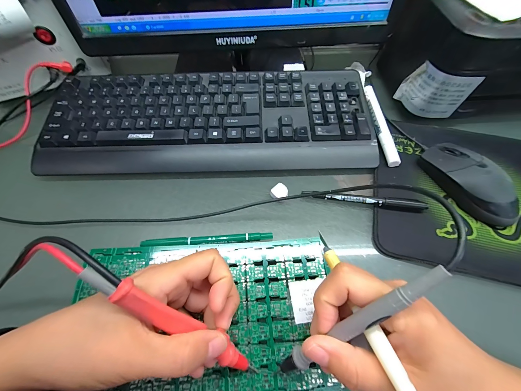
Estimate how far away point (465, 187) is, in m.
0.238
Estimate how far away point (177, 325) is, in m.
0.138
